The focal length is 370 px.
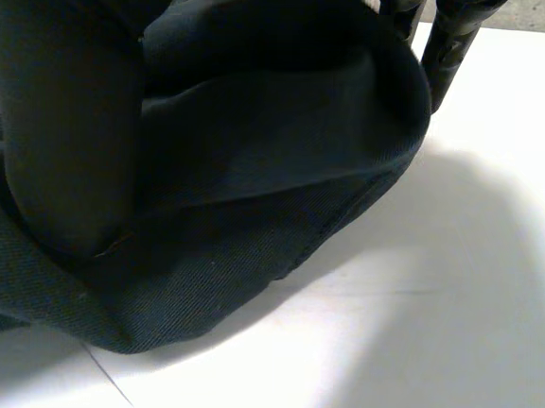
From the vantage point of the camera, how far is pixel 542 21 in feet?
1.377

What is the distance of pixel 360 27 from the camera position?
0.309 feet

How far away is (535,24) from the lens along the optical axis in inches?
16.70

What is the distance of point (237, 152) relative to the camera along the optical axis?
9.4 cm

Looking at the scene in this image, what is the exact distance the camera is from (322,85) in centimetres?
9.3

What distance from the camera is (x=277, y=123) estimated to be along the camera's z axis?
0.309 feet

